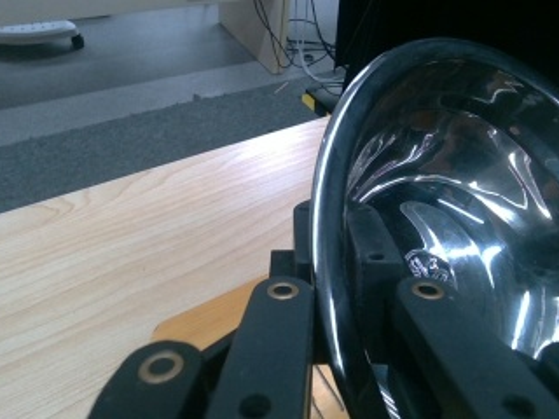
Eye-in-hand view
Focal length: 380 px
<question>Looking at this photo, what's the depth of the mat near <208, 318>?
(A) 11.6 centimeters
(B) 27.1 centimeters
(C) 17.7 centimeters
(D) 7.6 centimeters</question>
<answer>B</answer>
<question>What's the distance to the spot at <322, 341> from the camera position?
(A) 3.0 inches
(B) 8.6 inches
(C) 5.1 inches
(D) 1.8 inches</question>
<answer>A</answer>
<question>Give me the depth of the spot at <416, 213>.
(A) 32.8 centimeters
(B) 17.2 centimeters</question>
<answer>B</answer>
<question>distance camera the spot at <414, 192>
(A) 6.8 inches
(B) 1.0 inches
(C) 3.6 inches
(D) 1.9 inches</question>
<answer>A</answer>
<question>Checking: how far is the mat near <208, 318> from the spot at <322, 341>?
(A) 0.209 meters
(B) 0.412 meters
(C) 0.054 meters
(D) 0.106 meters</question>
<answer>A</answer>
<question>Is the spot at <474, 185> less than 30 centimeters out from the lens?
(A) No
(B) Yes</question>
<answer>B</answer>
